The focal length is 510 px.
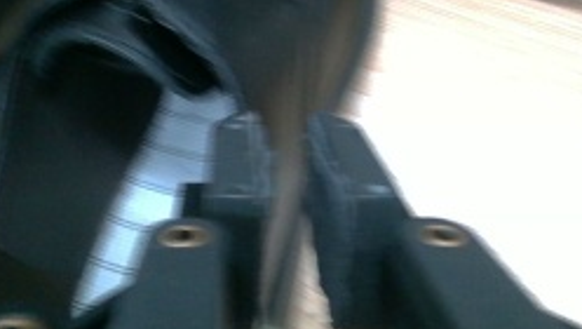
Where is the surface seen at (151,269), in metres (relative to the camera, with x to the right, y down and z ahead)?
(-0.018, 0.013, 0.064)

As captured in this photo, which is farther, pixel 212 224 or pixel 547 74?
pixel 547 74

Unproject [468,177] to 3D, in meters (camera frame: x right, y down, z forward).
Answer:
(0.064, 0.004, 0.195)

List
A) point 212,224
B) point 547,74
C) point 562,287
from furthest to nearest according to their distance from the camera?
point 547,74, point 562,287, point 212,224

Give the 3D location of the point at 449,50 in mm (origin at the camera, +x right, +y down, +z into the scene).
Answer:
(64, -47, 213)

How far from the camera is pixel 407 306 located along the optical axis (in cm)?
7.0

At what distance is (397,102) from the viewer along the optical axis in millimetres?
209

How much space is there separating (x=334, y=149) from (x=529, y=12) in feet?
0.524

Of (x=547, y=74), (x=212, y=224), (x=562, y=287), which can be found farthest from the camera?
(x=547, y=74)

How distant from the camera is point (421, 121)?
0.205m

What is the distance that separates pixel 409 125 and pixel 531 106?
4.4 centimetres

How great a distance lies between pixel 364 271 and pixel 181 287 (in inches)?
1.20

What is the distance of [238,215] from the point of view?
7.7 cm

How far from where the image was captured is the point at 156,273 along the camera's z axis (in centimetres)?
6.3

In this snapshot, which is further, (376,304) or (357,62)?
(357,62)

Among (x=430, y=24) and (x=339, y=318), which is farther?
(x=430, y=24)

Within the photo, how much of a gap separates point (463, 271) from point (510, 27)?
17.4cm

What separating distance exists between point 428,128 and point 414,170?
18mm

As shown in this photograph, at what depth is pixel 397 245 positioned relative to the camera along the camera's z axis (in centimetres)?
7.4

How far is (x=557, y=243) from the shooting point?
0.599 ft

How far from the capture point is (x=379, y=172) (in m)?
0.085

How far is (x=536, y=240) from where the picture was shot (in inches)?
7.23

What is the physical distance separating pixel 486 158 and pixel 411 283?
141mm
